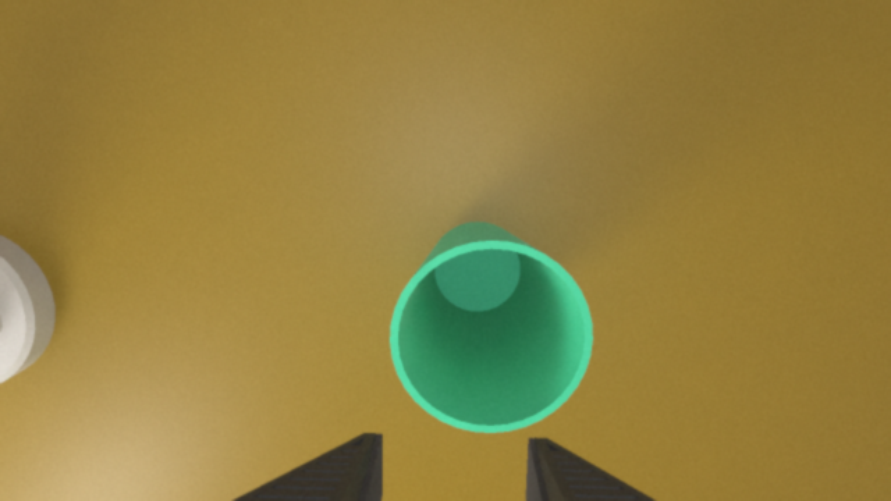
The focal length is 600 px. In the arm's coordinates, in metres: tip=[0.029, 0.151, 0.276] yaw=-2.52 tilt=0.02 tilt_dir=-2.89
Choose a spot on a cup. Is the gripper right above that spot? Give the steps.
Cup: pixel (490, 331)
Spot straight below the gripper: (450, 249)
Gap right in the image ~ 0.021 m
Gap up in the image ~ -0.036 m
Image right, in the arm's axes = (cos(yaw), sin(yaw)) = (cos(-2.52), sin(-2.52)) = (-0.813, -0.582)
Image up, in the arm's axes = (-sin(yaw), cos(yaw)) = (0.582, -0.813)
Move = gap right * image right + gap up * image up = 0.021 * (-0.813, -0.582) + (-0.036) * (0.582, -0.813) = (-0.038, 0.017) m
New position = tip + move = (0.029, 0.151) + (-0.038, 0.017) = (-0.009, 0.168) m
Distance to move = sqrt((-0.038)**2 + 0.017**2) = 0.042 m
Lined up (within 0.02 m)? 0.042 >= 0.02, so no
